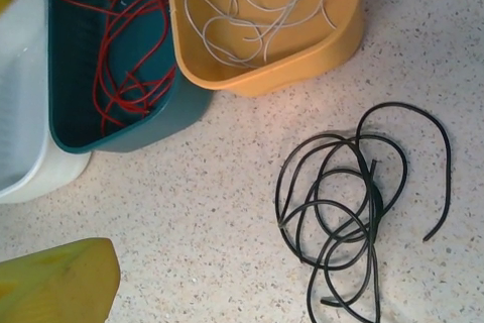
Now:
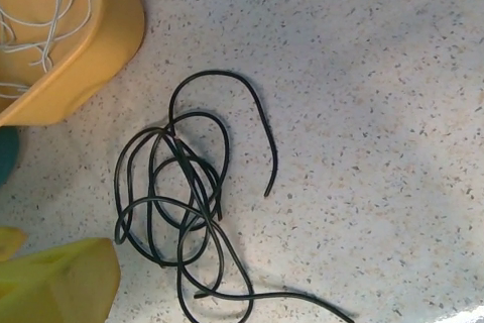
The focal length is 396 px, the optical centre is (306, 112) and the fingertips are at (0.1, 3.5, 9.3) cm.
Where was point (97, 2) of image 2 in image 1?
[343, 16]
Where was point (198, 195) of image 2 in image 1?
[367, 212]
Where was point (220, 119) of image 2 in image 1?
[403, 152]
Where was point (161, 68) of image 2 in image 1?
[360, 85]
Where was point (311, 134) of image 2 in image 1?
out of view
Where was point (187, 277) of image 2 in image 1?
[326, 280]
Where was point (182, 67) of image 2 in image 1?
[380, 91]
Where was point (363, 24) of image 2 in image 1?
out of view
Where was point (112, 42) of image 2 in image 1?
[335, 51]
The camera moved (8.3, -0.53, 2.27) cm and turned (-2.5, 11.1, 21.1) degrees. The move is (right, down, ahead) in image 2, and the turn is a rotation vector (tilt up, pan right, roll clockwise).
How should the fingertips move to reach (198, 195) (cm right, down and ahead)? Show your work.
In image 1: (367, 212)
Lens distortion: small
Corrected for the turn = (367, 212) rotated by (2.5, -11.1, -21.1) degrees = (319, 178)
Parallax in x = 319 − 198 = 121 px
Pixels from centre = 319 − 306 = 13 px
Depth = (focal length × move right − pixels from centre × move ahead) ÷ parallax = (396 × 8.3 − 13 × 2.27) ÷ 121 = (3286.8 − 29.51) ÷ 121 = 3257.29 ÷ 121 = 26.9 cm
Right of the camera = (x − centre x) × depth ÷ focal length = (198 − 306) × 26.9 ÷ 396 = -7.3 cm
Down from the camera = (y − centre y) × depth ÷ focal length = (195 − 112) × 26.9 ÷ 396 = 5.6 cm
Offset = (right, down, depth) − fingertips = (-7.3, 5.6, 26.9) − (0.1, 3.5, 9.3) = (-7.4, 2.1, 17.6) cm
If I closed now, would that point be between the fingertips? no
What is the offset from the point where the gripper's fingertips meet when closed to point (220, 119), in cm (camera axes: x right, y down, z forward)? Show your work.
In image 1: (403, 152)
Lens distortion: small
Corrected for the turn = (403, 152) rotated by (2.5, -11.1, -21.1) degrees = (330, 111)
Parallax in x = 330 − 220 = 110 px
Pixels from centre = 330 − 306 = 24 px
Depth = (focal length × move right − pixels from centre × move ahead) ÷ parallax = (396 × 8.3 − 24 × 2.27) ÷ 110 = (3286.8 − 54.48) ÷ 110 = 3232.32 ÷ 110 = 29.4 cm
Right of the camera = (x − centre x) × depth ÷ focal length = (220 − 306) × 29.4 ÷ 396 = -6.4 cm
Down from the camera = (y − centre y) × depth ÷ focal length = (119 − 112) × 29.4 ÷ 396 = 0.5 cm
Offset = (right, down, depth) − fingertips = (-6.4, 0.5, 29.4) − (0.1, 3.5, 9.3) = (-6.5, -3.0, 20.1) cm
If I closed now, would that point be between the fingertips? no
